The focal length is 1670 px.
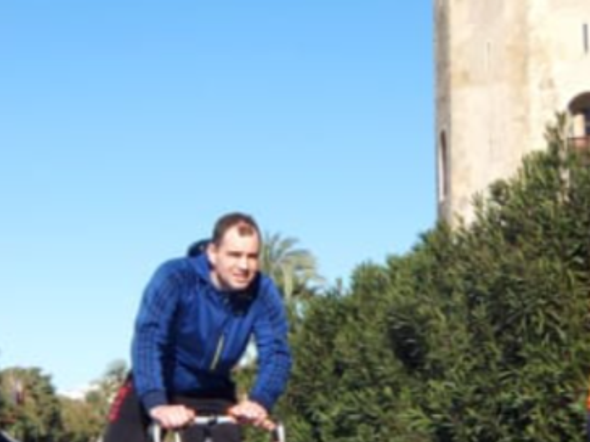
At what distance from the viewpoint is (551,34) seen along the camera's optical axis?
4815cm

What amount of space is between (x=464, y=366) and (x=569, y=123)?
2195 mm

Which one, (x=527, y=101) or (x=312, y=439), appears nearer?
(x=312, y=439)

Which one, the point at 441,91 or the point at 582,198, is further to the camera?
the point at 441,91

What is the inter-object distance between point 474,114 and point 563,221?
122ft

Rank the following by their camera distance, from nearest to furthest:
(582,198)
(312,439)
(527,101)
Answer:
(582,198), (312,439), (527,101)

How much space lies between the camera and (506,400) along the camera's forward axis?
12.8 m

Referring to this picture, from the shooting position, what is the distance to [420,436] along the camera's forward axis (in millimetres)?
14326

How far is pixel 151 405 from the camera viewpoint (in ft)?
22.7

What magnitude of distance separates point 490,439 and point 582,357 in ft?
6.09

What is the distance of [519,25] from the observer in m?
48.5

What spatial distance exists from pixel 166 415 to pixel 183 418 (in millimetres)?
74

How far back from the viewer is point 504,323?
42.9 feet

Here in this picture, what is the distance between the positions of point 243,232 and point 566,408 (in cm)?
521

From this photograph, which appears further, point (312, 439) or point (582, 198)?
point (312, 439)

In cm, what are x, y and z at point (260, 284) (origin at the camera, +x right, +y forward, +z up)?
(-15, 740, -28)

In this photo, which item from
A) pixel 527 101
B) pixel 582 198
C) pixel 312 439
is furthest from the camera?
pixel 527 101

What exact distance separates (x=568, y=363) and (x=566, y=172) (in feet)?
6.45

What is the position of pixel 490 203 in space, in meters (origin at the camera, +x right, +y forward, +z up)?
(1.70, 14.48, 0.16)

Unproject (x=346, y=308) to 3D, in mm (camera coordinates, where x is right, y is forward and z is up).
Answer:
(571, 18742, -981)

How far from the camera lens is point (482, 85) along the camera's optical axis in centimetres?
4942

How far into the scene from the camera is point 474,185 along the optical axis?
49.6 metres

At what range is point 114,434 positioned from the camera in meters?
7.29
